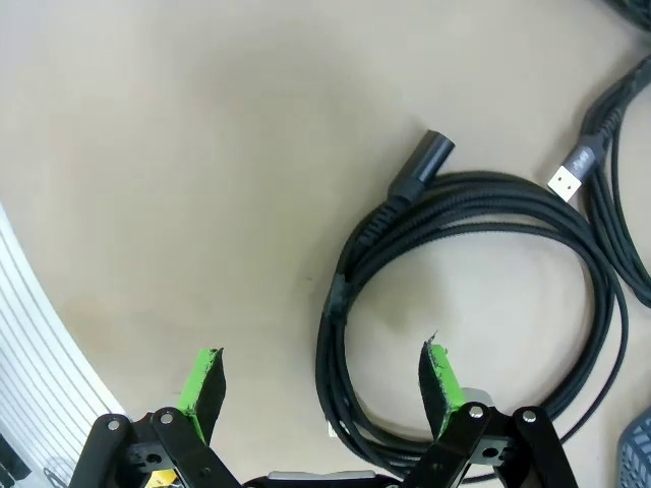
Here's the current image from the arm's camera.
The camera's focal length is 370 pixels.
Operator: How far would I have to move to get from the surface at x=173, y=346 to the surface at x=468, y=337 in a straight line? (Unit: metres)
Robot: 0.159
Operator: Please report the distance between the lens and the surface at x=468, y=337. (Unit: metres)
Robot: 0.178
Operator: Q: distance between the surface at x=177, y=248 and the surface at x=569, y=49? (Unit: metres)
Robot: 0.227
Operator: What's the depth to the surface at x=594, y=62? (Unit: metres)
Robot: 0.139
